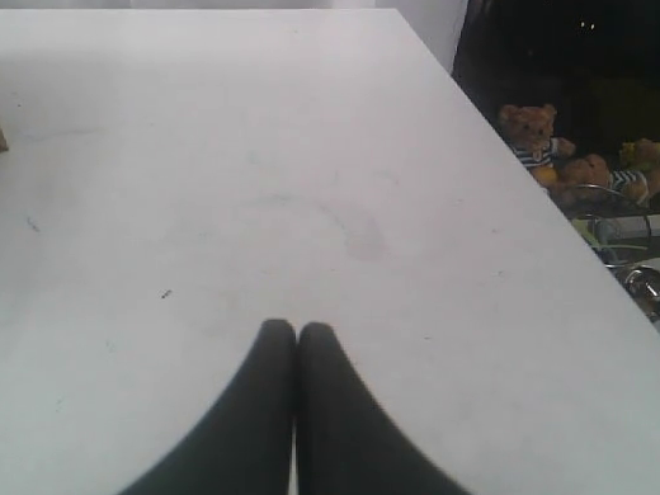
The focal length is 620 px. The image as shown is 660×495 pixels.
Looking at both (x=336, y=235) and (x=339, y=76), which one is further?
(x=339, y=76)

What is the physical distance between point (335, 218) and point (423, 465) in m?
0.32

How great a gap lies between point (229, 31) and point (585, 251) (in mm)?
401

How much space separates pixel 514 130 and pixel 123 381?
86.0 centimetres

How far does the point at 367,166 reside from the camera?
43.2cm

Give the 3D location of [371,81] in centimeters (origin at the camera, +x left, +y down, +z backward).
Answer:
(-3.6, -14.3, -53.3)

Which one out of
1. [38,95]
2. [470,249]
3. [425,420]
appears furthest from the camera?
[38,95]

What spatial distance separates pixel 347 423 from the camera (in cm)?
8.4

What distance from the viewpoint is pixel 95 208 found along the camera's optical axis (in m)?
0.38

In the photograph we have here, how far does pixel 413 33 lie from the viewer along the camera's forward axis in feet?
2.04

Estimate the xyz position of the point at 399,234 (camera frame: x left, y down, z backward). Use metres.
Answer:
(-0.041, -0.008, -0.378)

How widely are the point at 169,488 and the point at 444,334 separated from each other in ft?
0.87

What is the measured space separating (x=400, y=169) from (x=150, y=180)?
16.9 centimetres

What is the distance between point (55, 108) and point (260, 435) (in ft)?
1.50

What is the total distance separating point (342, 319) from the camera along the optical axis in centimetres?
32.5

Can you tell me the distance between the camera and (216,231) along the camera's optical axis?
0.37 metres

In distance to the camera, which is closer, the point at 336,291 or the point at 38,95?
the point at 336,291

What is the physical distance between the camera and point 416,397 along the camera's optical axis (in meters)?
0.29

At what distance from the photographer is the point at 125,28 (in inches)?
23.41

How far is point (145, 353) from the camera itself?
30.1cm

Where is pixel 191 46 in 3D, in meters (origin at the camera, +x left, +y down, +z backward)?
(0.130, -0.189, -0.571)

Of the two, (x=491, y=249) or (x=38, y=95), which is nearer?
(x=491, y=249)

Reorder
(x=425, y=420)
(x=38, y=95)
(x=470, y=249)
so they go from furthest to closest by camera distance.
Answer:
(x=38, y=95) → (x=470, y=249) → (x=425, y=420)
